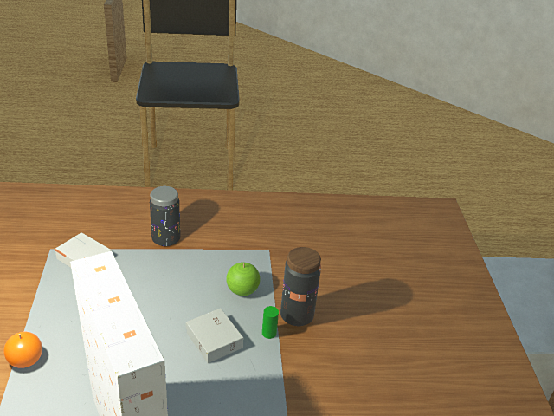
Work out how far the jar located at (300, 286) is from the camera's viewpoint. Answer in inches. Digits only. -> 44
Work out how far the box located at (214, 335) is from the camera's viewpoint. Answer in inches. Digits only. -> 43
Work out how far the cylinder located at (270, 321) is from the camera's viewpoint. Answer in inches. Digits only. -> 44
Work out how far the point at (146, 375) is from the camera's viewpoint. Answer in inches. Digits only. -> 28
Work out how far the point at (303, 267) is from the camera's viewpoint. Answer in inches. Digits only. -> 43
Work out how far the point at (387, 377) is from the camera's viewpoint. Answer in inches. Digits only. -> 43
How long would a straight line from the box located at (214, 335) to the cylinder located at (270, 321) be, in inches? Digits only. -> 4
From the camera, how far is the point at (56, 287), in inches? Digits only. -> 48
